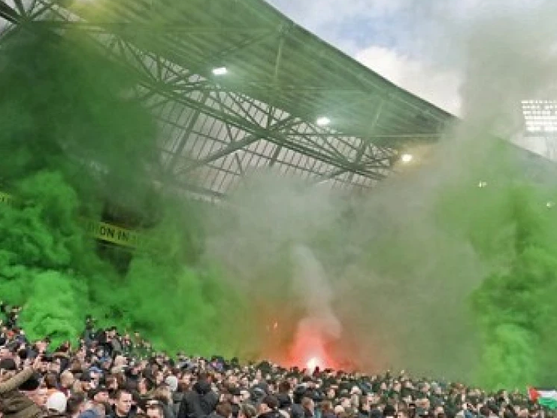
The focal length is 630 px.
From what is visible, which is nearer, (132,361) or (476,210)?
(132,361)

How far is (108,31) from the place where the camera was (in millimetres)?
20161

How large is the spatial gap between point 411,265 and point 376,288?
1.81m

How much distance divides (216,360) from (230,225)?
40.6ft

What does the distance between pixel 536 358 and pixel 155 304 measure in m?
13.1

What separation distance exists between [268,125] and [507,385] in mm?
13056

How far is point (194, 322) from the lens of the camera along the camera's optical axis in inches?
899

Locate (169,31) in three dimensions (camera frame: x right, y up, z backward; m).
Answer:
(-3.31, 5.38, -18.96)

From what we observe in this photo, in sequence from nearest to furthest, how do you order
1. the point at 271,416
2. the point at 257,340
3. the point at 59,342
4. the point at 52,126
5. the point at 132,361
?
the point at 271,416 → the point at 132,361 → the point at 59,342 → the point at 52,126 → the point at 257,340

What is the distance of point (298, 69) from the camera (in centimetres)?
2285

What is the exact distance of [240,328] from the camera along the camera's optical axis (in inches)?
973

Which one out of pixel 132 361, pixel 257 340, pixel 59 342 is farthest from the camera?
pixel 257 340

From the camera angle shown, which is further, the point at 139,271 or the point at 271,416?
the point at 139,271

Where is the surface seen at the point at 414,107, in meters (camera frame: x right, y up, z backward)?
(5.36, 4.01, -25.25)

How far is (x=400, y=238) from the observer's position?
89.7 ft

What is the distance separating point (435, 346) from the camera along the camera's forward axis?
2548cm

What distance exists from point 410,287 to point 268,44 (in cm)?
1181

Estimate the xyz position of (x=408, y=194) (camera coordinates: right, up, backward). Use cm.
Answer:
(571, 65, -2817)

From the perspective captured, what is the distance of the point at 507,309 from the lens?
22.0 m

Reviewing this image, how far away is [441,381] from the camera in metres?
17.5

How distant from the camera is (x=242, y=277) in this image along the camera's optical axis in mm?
25689

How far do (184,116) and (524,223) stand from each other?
46.9 feet

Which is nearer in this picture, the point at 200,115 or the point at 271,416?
the point at 271,416
